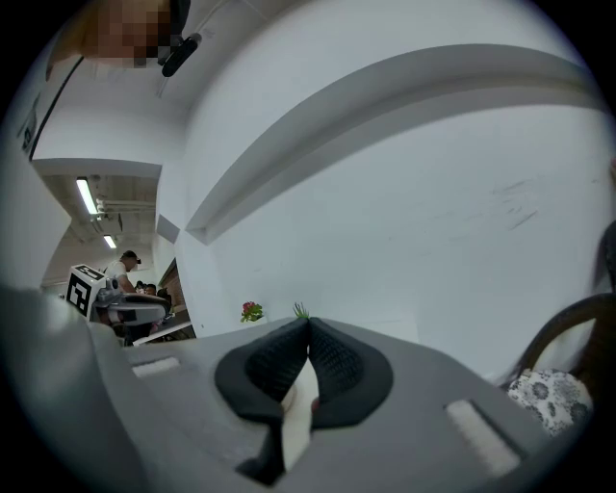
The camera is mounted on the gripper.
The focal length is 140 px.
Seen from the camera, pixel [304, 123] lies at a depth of 43.5 cm.
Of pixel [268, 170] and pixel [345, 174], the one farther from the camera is pixel [268, 170].
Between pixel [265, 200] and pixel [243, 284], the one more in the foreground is pixel [265, 200].
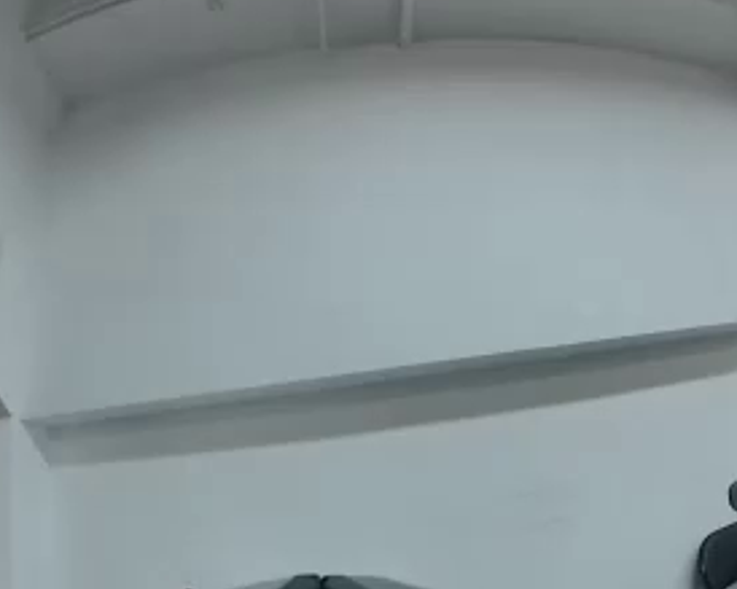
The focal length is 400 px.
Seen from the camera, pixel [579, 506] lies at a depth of 114.8 cm.
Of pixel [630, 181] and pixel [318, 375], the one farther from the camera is pixel [630, 181].
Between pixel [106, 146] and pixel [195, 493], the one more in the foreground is pixel [195, 493].
